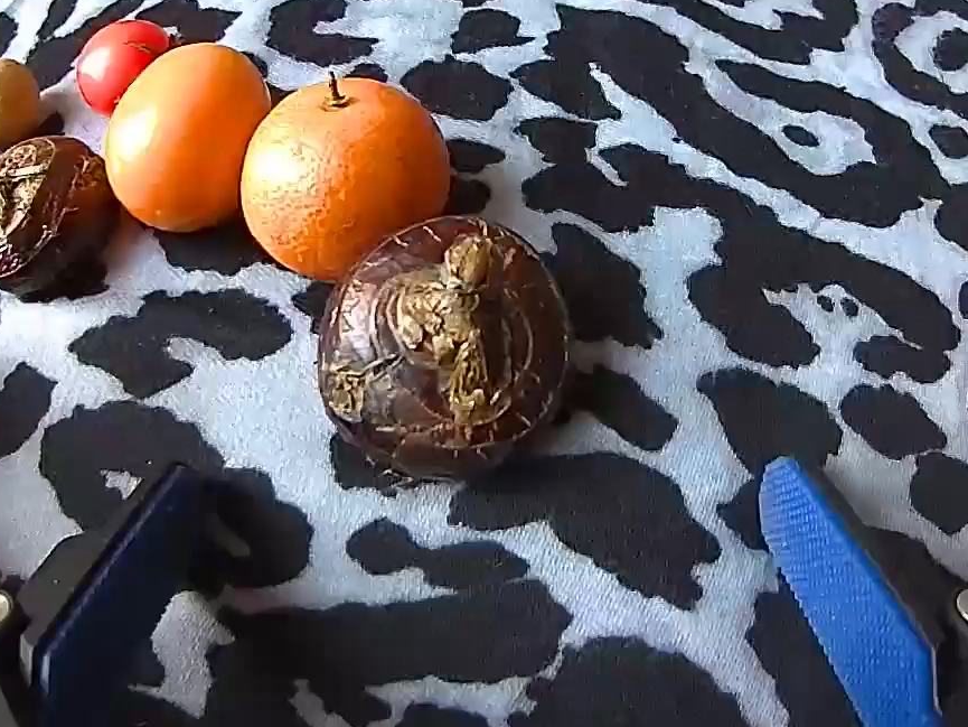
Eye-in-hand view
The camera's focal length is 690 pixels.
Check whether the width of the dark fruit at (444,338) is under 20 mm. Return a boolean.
false

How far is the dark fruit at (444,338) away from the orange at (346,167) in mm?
Straight line: 35 mm.

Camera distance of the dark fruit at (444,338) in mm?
Around 99 mm.

